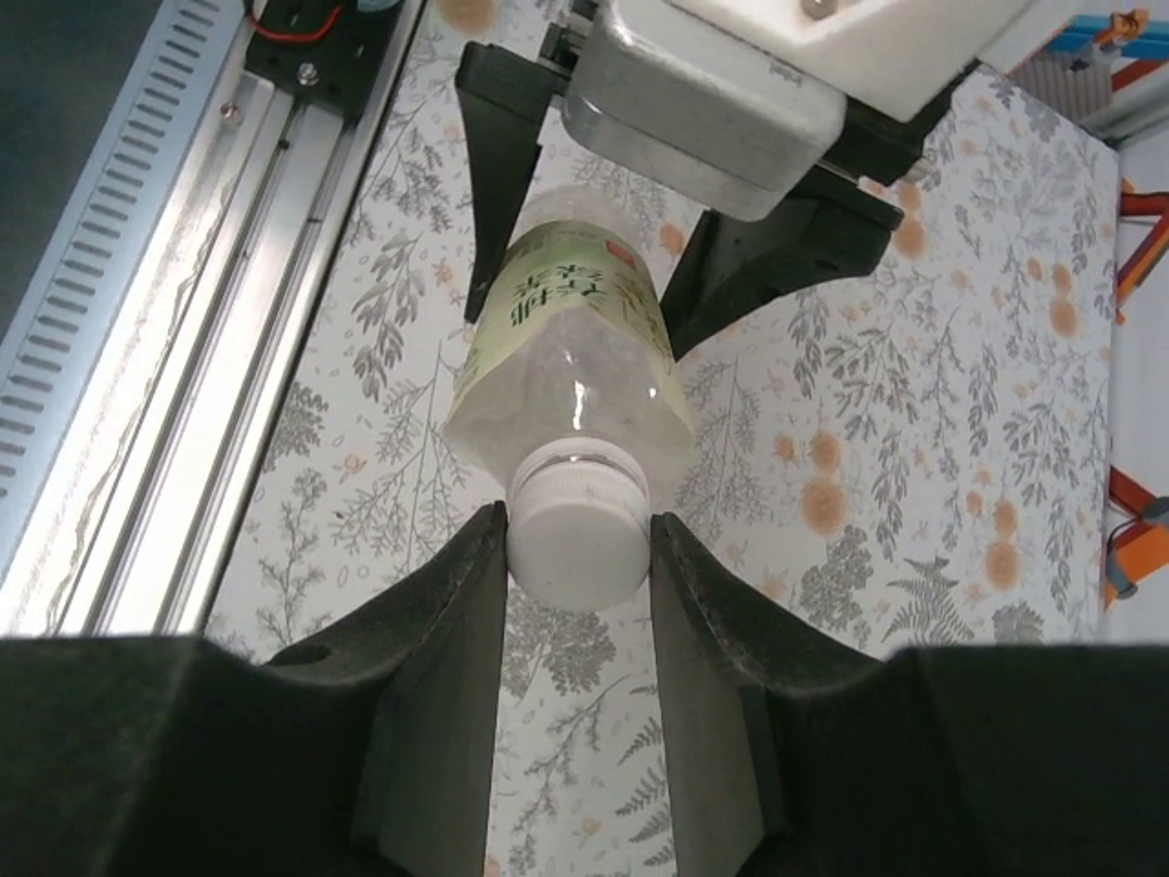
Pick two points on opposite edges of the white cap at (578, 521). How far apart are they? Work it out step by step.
Physical size ≈ 3.9 cm
Opposite edges: (578, 437), (578, 611)
Size in pixels = 611 - 437 = 174 px
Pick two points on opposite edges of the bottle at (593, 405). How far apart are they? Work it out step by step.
Physical size ≈ 6.3 cm
Opposite edges: (466, 360), (693, 441)
Size in pixels = sqrt((693 - 466)^2 + (441 - 360)^2) = 241 px
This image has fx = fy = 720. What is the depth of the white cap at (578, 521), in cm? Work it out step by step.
Distance = focal length * physical size / size in pixels = 720 * 3.9 / 174 = 16.1 cm
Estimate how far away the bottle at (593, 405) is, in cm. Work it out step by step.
Distance = focal length * physical size / size in pixels = 720 * 6.3 / 241 = 18.8 cm
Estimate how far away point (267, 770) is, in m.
0.04
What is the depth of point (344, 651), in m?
0.08
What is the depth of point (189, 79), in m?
0.41
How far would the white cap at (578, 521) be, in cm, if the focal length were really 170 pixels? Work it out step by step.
Distance = focal length * physical size / size in pixels = 170 * 3.9 / 174 = 3.8 cm
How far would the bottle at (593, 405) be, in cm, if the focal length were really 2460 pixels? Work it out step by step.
Distance = focal length * physical size / size in pixels = 2460 * 6.3 / 241 = 64.3 cm
